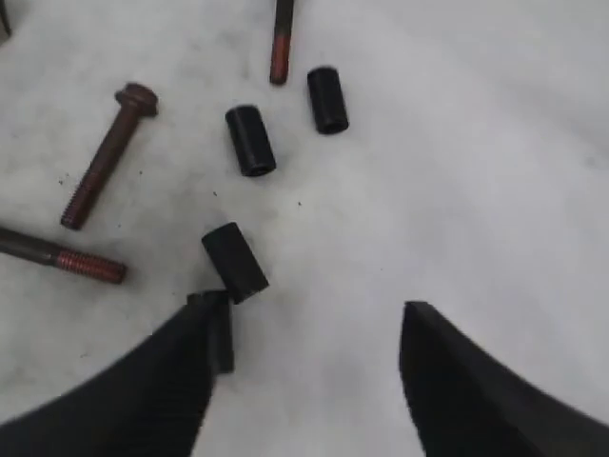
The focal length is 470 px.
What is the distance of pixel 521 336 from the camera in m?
0.253

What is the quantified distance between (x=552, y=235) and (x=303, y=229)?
0.152m

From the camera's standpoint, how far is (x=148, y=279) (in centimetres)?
20.9

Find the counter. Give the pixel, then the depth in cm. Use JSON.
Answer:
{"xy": [476, 143], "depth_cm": 28.2}

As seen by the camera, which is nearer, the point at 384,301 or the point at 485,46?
the point at 384,301

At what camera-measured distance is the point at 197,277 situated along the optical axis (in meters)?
0.215

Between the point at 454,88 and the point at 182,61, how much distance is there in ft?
0.532

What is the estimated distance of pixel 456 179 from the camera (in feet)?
0.889

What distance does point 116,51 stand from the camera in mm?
235

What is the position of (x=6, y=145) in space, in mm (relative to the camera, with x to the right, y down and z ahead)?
(-131, -27, 207)

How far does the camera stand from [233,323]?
0.214m

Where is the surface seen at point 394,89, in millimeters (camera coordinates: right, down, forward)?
(53, -70, 278)

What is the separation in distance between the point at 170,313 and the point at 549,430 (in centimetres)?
17.1

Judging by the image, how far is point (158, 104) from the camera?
23.4 centimetres

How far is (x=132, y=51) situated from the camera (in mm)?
238

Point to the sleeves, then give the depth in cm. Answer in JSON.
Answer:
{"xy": [249, 139], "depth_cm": 22.8}

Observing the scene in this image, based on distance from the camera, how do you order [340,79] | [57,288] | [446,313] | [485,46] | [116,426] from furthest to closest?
[485,46] → [340,79] → [446,313] → [57,288] → [116,426]

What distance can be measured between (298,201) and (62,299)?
0.114 metres

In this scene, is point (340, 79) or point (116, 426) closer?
point (116, 426)
